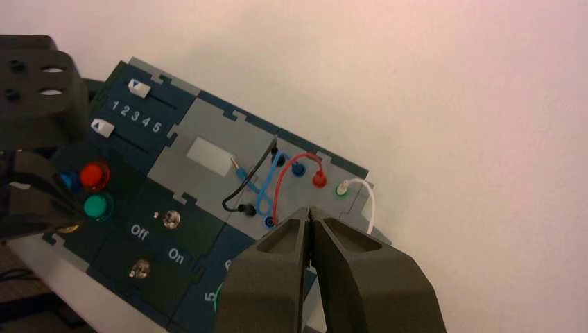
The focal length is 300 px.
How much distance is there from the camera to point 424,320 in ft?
0.227

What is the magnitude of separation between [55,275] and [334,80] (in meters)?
0.439

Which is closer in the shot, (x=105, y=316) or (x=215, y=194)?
(x=215, y=194)

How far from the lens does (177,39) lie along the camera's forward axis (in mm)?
443

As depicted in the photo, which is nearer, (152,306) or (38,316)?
(152,306)

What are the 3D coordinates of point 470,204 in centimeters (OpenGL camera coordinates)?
(21.2, -4.7, -35.0)

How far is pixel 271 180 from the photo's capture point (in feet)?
0.954

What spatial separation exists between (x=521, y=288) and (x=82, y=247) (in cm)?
46.7

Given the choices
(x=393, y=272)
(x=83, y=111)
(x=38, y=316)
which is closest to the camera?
(x=393, y=272)

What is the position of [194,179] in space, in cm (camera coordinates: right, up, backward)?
(-9.9, -1.5, -29.9)

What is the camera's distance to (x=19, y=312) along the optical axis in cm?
50.2

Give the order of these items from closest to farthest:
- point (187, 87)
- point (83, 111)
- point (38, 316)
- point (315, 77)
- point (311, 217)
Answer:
point (311, 217), point (83, 111), point (187, 87), point (315, 77), point (38, 316)

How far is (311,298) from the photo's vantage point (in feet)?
0.861

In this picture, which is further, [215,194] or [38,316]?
[38,316]

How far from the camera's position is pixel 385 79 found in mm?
396

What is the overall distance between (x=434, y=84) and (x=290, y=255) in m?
0.379

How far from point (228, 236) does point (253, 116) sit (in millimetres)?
124

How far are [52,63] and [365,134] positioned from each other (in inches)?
12.49

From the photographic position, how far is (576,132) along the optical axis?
1.165 ft

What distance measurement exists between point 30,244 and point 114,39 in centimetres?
31.3

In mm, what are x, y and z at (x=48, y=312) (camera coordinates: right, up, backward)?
(-446, -271, -536)

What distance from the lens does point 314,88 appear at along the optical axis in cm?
40.3

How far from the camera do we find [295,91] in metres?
0.404
